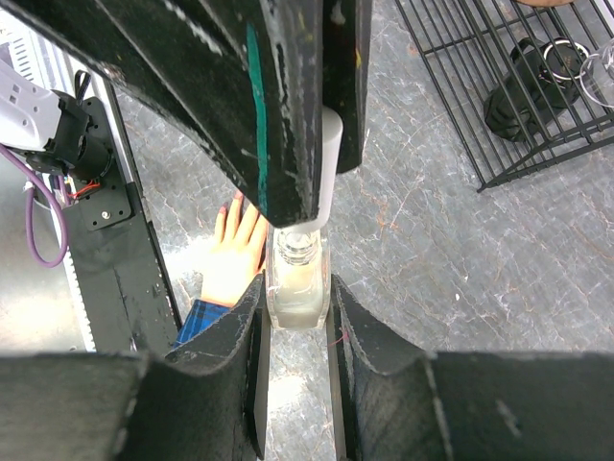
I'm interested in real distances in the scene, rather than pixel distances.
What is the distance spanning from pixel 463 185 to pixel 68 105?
0.496m

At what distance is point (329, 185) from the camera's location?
8.6 cm

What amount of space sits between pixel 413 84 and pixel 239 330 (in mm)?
529

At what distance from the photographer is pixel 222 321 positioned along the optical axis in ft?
0.334

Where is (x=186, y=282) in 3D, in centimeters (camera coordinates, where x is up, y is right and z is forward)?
(-7.0, -16.3, 51.3)

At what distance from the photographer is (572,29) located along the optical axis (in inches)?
20.86

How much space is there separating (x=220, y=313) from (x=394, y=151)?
1.038ft

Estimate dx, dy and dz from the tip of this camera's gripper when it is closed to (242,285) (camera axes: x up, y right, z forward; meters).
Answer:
(-0.047, -0.077, 0.319)

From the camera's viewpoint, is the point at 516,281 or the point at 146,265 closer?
the point at 516,281

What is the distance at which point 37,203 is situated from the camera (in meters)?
0.548

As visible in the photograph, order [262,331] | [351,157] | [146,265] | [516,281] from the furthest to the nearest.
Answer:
[146,265], [516,281], [262,331], [351,157]

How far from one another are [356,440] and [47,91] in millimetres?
452

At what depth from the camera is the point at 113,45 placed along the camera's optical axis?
0.064 meters

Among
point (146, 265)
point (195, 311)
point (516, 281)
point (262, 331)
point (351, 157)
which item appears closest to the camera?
point (351, 157)

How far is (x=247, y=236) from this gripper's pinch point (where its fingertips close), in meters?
0.345

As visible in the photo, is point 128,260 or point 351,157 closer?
point 351,157

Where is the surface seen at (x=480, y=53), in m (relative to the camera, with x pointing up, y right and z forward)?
(0.253, 0.248, 0.528)

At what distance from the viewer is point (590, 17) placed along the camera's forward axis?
20.86 inches

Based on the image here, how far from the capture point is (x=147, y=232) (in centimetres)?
52.7

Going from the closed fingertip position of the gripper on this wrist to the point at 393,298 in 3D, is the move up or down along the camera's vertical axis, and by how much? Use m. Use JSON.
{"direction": "down", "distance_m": 0.066}

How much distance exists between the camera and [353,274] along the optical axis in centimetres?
49.7

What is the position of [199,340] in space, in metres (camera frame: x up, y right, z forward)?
(-0.026, -0.025, 0.088)

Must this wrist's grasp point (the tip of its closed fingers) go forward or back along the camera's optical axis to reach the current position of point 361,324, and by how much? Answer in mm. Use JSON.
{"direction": "back", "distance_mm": 47}

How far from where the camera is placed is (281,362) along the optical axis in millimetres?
486

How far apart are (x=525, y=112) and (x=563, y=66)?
57mm
